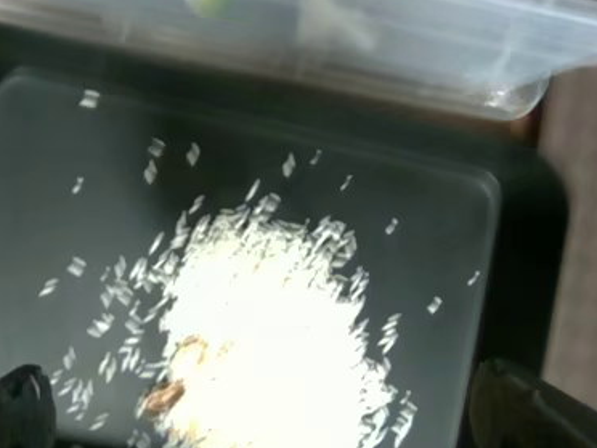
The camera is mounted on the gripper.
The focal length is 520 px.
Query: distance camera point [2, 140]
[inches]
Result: 8.7
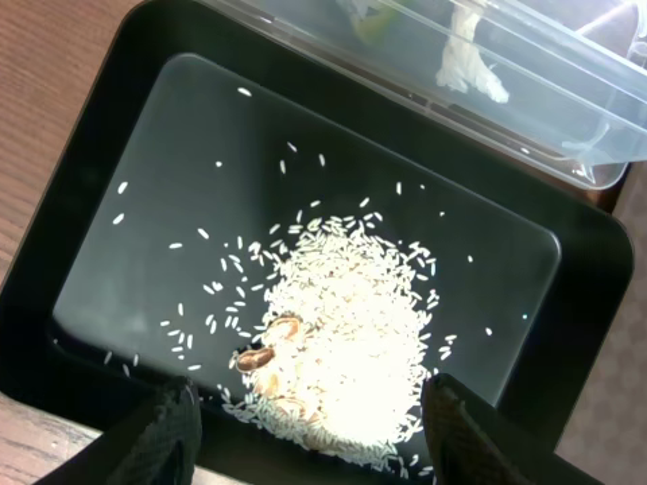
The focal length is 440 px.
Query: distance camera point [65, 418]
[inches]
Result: 7.0
